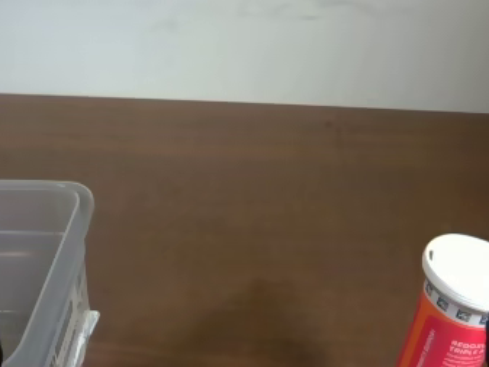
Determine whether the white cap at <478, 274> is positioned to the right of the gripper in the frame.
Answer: yes
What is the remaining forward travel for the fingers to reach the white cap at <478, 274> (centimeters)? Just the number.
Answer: 5.5
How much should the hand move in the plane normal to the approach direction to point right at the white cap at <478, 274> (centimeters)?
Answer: right: 8.4, then down: 2.7
